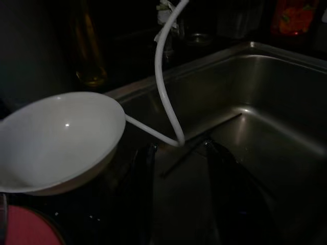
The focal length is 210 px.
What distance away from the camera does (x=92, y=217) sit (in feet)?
0.705

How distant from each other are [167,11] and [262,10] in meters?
0.343

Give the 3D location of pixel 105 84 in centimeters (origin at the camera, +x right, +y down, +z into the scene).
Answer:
(-11.9, -7.2, 42.8)

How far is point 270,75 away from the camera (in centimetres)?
50.9

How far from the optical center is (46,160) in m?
0.262

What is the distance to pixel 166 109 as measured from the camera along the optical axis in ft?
0.951

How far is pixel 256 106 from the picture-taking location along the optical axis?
22.65 inches

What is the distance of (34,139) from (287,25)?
25.59 inches

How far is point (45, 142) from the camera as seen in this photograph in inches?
10.93

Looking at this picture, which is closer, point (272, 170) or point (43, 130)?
point (43, 130)

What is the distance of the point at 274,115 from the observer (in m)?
0.545

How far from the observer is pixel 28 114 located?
27.6 cm

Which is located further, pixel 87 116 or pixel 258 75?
pixel 258 75

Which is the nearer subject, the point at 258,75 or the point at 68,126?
the point at 68,126

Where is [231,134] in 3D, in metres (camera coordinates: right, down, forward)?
(0.172, 0.038, 0.540)

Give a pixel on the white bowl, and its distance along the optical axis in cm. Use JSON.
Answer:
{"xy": [56, 140], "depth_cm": 28.2}

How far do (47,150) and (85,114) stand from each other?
68mm

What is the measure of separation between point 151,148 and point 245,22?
0.645m
